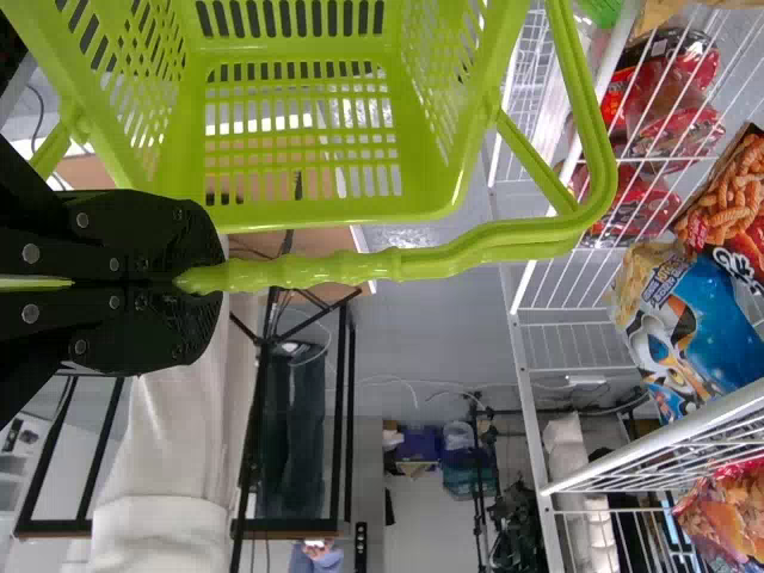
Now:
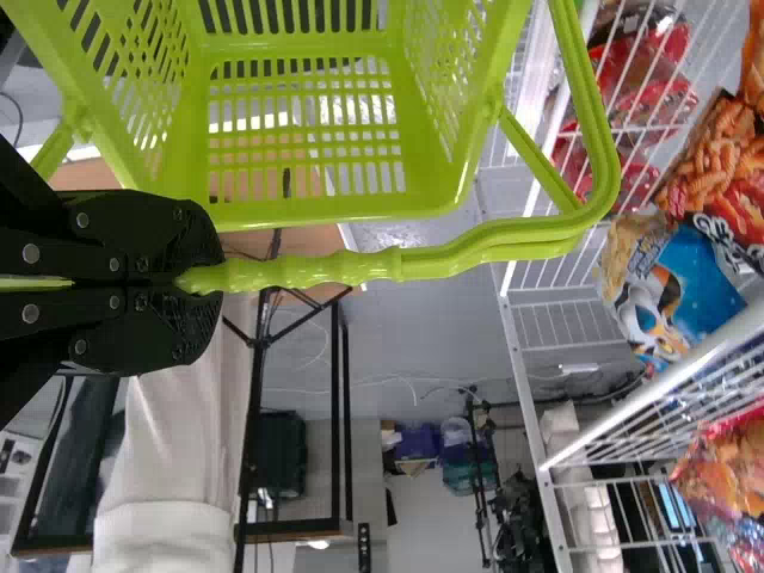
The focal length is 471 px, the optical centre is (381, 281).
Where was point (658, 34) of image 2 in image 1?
[687, 59]
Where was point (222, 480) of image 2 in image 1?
[221, 477]
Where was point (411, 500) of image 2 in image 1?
[410, 502]
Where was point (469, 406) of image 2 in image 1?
[473, 411]
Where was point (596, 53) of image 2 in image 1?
[621, 75]
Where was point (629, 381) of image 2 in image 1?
[636, 395]
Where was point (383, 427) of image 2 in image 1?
[386, 428]
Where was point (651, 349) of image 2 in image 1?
[661, 378]
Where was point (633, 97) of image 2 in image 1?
[658, 124]
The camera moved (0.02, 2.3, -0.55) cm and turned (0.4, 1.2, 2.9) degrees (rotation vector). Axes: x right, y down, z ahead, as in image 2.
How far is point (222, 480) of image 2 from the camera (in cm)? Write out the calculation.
In image 1: (221, 477)
Lens distortion: small
With the camera's turn undone = (221, 477) rotated by (-0.4, -1.2, -2.9) degrees = (220, 490)
Disparity in y = 490 - 480 = 10 px
Pixels from centre = 490 - 281 = 209 px
Depth = (focal length · move down - pixels from centre · move ahead) / disparity = (471 · 2.3 - 209 · (-0.55)) / 10 = (1083.3 - (-114.95)) / 10 = 1198.25 / 10 = 119.8 cm
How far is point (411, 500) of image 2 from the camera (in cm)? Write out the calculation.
In image 1: (410, 502)
Lens distortion: small
With the camera's turn undone = (410, 502) rotated by (-0.4, -1.2, -2.9) degrees = (411, 504)
Disparity in y = 504 - 500 = 4 px, too small to triangulate
Depth by eye ≈ 413.9 cm
